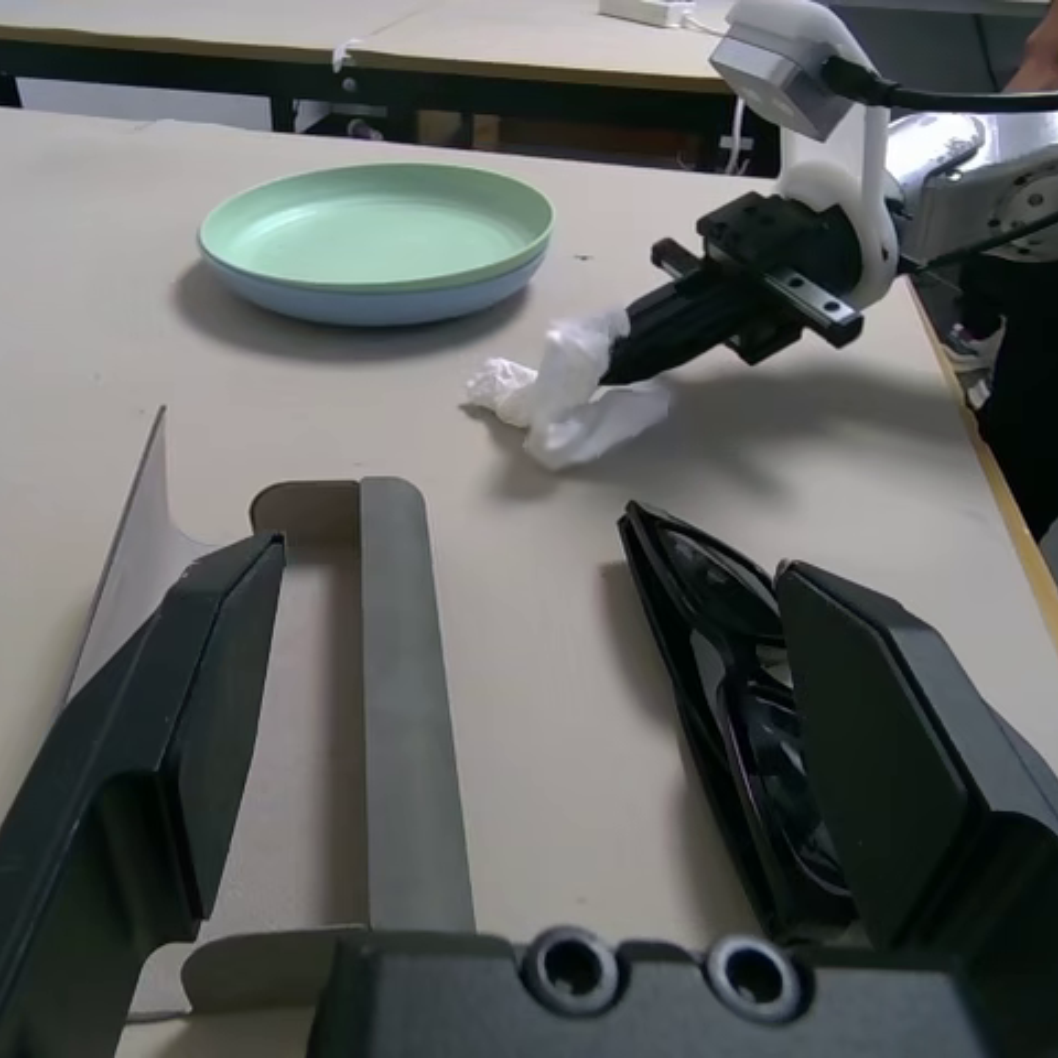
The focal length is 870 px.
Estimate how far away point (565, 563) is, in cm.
29.9
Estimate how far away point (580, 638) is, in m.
0.272
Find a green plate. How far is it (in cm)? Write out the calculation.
Location: (408, 225)
Edges: (201, 228), (549, 228)
Span in the image = 549 - 201 = 348 px
Actual span ~ 19.0 cm
Distance from the camera = focal length * actual span / span in the image = 870 * 19.0 / 348 = 47.5 cm
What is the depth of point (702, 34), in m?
1.128
